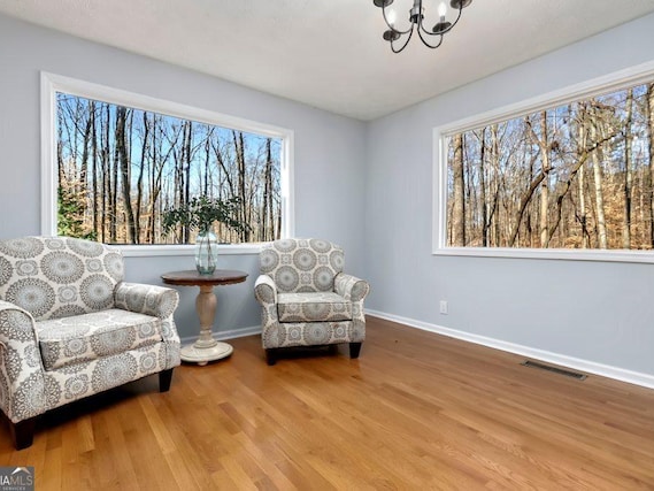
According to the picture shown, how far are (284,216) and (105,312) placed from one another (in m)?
1.91

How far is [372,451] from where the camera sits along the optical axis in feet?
5.07

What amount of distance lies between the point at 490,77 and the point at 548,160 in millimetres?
907

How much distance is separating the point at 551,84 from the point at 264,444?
3.13 metres

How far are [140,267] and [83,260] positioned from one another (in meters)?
0.56

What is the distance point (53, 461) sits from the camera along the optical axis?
1457 mm

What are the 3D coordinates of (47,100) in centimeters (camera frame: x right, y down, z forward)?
(-193, -100, 243)

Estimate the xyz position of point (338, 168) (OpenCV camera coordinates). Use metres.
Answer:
(0.13, -0.89, 4.05)

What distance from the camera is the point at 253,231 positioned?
353 cm

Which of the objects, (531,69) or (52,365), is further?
(531,69)

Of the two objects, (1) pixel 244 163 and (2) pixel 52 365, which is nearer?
(2) pixel 52 365

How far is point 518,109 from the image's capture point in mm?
2873

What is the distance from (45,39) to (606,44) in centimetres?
387

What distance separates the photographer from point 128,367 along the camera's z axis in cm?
192

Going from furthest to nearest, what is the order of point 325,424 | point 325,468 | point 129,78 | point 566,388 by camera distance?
point 129,78 → point 566,388 → point 325,424 → point 325,468

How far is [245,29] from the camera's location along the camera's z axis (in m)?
2.41

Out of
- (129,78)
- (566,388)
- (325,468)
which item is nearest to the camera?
(325,468)

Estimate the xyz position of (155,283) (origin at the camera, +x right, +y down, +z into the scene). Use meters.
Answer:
(-1.41, 0.31, 2.89)

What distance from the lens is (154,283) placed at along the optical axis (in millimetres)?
2888

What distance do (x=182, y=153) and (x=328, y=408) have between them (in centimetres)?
246

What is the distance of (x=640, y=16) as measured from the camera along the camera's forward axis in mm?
2255

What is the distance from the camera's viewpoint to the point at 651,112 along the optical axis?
7.56 feet

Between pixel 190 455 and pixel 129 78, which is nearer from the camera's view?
pixel 190 455
